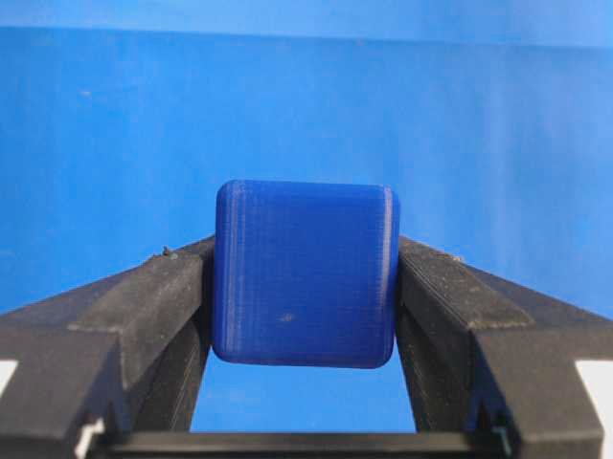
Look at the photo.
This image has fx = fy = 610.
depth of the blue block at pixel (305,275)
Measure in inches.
5 in

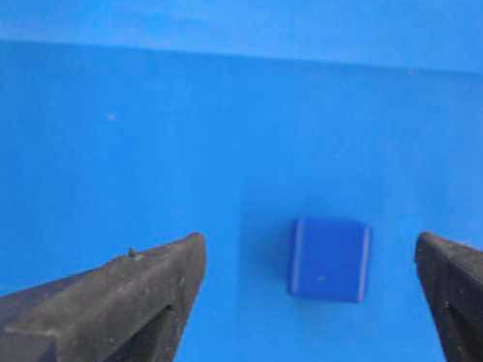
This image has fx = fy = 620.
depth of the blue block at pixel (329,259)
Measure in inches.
12 in

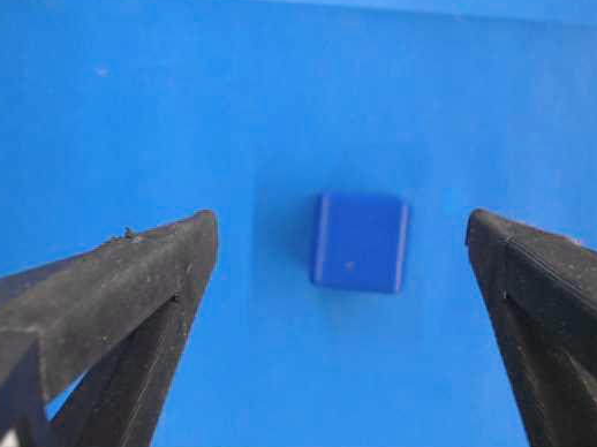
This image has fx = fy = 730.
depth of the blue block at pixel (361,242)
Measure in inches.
12 in

